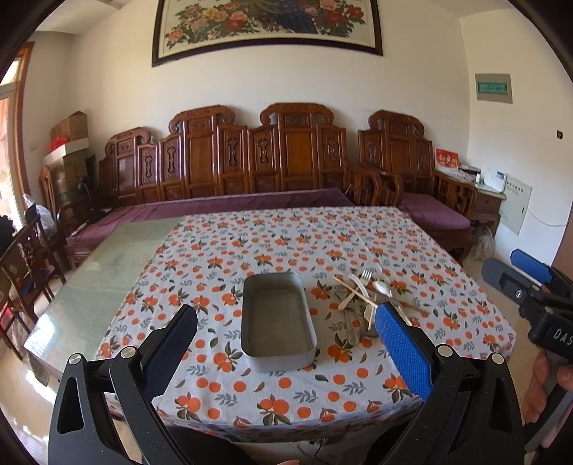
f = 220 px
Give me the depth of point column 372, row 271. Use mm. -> Maybe 552 mm.
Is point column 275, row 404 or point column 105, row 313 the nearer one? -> point column 275, row 404
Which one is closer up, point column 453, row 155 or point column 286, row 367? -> It looks like point column 286, row 367 is nearer.
